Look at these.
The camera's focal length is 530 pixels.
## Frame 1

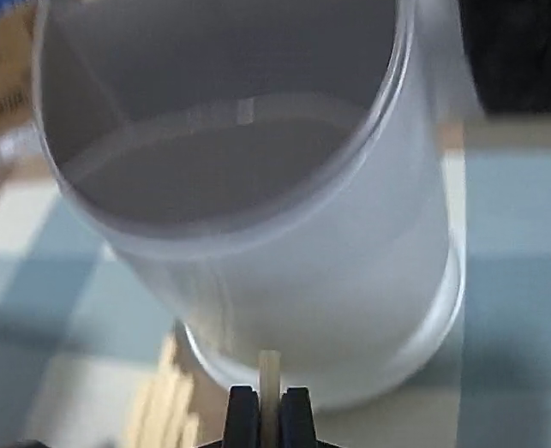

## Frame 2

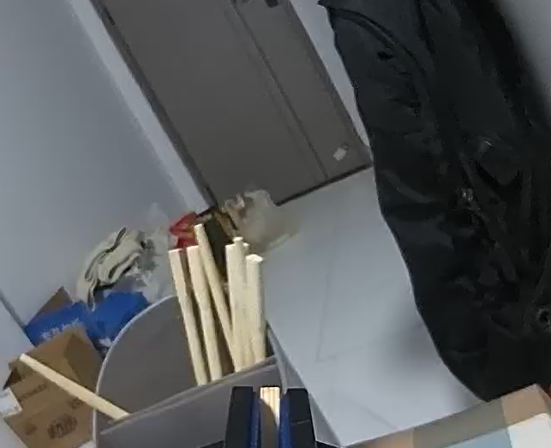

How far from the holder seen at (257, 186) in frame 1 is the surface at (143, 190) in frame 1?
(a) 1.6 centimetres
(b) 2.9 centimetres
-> (b) 2.9 centimetres
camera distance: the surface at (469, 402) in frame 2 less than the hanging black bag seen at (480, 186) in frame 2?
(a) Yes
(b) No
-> (b) No
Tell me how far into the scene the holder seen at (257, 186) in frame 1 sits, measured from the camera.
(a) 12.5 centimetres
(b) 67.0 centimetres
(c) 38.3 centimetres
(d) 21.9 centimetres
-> (a) 12.5 centimetres
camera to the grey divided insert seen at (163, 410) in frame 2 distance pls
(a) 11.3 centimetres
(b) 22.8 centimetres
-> (b) 22.8 centimetres
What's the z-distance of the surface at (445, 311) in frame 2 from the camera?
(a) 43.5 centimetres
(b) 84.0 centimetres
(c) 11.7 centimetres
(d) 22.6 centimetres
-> (a) 43.5 centimetres
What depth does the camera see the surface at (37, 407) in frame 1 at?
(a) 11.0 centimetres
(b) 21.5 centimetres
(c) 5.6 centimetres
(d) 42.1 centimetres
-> (b) 21.5 centimetres
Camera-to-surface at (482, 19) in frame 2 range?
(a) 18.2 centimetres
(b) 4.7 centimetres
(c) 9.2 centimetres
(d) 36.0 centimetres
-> (d) 36.0 centimetres
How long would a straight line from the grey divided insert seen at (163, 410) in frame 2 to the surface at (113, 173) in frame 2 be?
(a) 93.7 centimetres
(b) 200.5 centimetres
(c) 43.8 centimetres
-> (b) 200.5 centimetres
